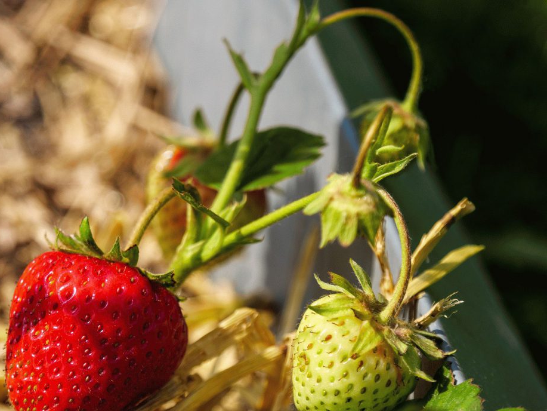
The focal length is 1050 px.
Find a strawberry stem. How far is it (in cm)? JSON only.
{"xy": [240, 236], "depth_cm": 20.8}
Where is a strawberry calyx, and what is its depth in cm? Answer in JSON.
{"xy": [373, 325], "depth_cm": 18.1}
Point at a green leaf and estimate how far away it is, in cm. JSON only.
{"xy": [265, 159], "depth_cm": 23.3}
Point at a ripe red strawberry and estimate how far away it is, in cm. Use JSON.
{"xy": [88, 342], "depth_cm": 19.2}
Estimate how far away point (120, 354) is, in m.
0.19
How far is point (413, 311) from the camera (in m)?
0.20
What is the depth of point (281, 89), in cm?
29.0
